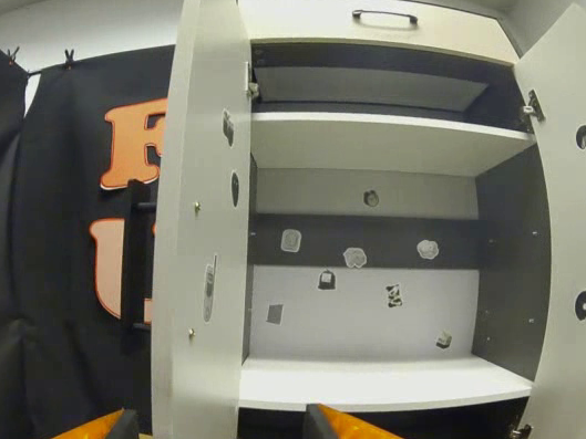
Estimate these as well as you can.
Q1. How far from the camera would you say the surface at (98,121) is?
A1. 0.961 m.

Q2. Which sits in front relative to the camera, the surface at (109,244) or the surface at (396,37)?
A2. The surface at (396,37).

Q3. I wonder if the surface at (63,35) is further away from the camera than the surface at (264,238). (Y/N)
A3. Y.

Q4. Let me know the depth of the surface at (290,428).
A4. 0.625 m.

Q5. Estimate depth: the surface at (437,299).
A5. 0.712 m.

